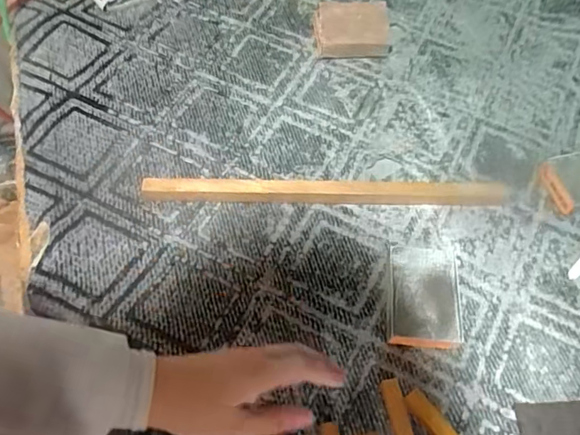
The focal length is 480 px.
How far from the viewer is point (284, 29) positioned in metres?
0.721

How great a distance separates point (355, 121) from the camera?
629 mm

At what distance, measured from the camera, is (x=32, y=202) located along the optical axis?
547 millimetres

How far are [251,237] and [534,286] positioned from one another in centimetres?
31.4

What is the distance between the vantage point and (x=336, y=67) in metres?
0.680

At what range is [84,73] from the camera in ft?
2.159

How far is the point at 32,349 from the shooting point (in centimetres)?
32.8

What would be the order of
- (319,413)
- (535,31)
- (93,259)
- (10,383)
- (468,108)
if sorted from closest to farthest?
(10,383)
(319,413)
(93,259)
(468,108)
(535,31)

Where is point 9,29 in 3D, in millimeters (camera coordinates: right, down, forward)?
(-393, -264, 709)

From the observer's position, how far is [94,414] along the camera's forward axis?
33.4 centimetres

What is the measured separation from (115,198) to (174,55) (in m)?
0.243

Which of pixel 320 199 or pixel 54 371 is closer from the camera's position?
pixel 54 371

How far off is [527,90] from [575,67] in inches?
3.53

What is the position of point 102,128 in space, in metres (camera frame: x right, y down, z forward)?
(-0.228, -0.108, 0.606)

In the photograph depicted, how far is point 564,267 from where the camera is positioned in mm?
522

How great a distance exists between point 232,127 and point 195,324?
25.9 centimetres

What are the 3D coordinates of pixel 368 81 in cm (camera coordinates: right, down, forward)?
(10.8, -18.6, 66.6)

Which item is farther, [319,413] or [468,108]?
[468,108]

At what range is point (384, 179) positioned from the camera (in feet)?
1.894

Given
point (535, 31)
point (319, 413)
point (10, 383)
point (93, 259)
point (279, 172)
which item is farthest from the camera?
point (535, 31)

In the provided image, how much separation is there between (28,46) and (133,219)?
34.0 cm

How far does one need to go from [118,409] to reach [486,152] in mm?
506
